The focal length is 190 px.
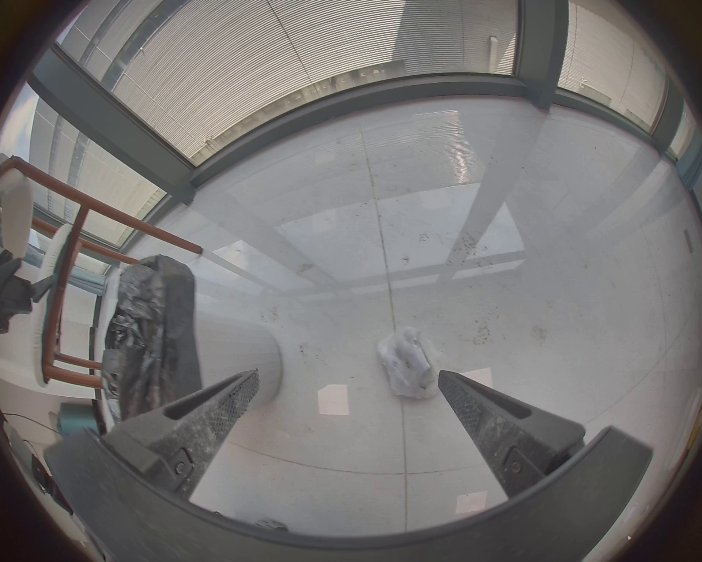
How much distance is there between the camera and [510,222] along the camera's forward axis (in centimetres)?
28.1

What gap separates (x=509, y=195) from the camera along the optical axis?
292 mm

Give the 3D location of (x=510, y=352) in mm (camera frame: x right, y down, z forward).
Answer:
(250, 110, 234)

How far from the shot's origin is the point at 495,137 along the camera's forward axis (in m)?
0.33

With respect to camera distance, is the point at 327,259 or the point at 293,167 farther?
the point at 293,167

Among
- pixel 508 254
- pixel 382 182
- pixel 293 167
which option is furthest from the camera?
pixel 293 167

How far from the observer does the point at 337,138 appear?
0.47m

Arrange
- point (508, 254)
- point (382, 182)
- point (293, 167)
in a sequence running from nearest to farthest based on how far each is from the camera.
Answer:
point (508, 254) < point (382, 182) < point (293, 167)

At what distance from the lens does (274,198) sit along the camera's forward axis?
47.0cm

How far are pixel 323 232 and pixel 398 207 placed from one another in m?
0.16

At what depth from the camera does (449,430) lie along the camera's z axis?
22.9 cm

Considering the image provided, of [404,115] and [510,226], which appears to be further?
[404,115]

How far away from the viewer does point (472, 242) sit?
0.30m

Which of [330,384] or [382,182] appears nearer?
[330,384]

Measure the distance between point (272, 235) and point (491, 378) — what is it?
1.721 ft

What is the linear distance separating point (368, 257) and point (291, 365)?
25.1 cm

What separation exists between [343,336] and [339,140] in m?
0.52

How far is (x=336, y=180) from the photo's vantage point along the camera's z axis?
1.376 feet

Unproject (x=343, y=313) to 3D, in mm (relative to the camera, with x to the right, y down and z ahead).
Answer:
(-14, 54, 329)

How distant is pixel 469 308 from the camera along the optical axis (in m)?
0.27

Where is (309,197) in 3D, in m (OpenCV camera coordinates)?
(-0.103, -0.206, 0.430)

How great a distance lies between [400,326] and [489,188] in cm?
32.9

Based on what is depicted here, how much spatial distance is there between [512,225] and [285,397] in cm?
53.7
